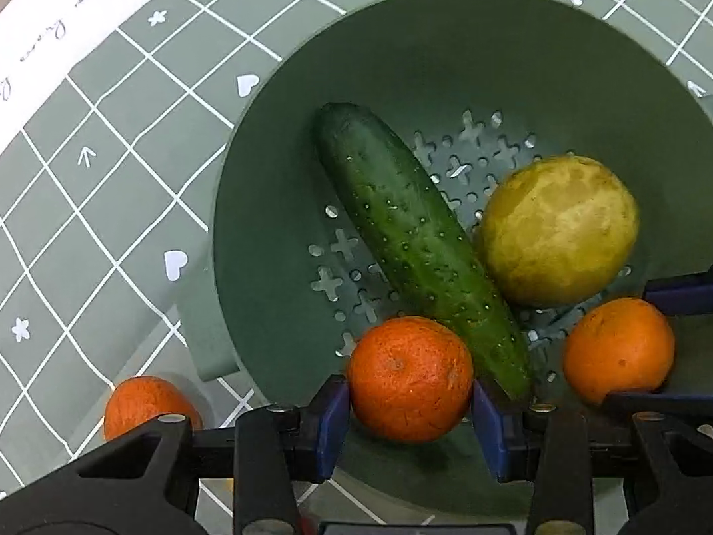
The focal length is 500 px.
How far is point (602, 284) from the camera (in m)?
0.19
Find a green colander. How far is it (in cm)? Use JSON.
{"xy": [489, 81], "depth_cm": 22.3}
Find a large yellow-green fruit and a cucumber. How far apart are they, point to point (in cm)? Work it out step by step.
Large yellow-green fruit: at (560, 226), depth ≈ 18.0 cm
Cucumber: at (397, 208), depth ≈ 18.7 cm
Difference across the image ≈ 6.1 cm
Depth difference = 18.7 − 18.0 = 0.7 cm
Straight-line distance = √(difference across the image² + depth difference²) = √(6.1² + 0.7²) = 6.1 cm
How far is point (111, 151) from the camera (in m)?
0.24
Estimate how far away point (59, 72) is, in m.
0.26
